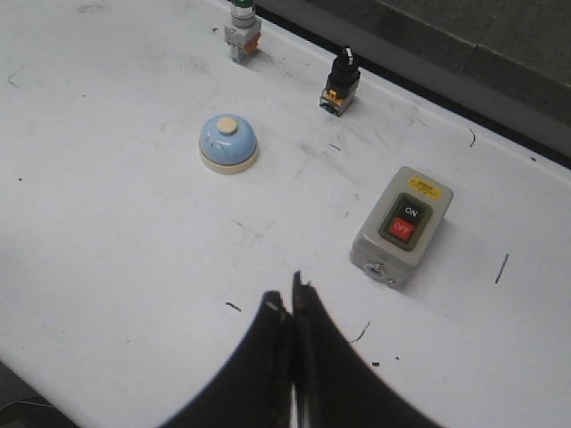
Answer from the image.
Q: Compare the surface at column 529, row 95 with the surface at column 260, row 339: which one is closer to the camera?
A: surface at column 260, row 339
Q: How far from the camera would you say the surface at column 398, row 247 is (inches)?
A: 14.6
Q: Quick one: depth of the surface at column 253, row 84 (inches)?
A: 20.6
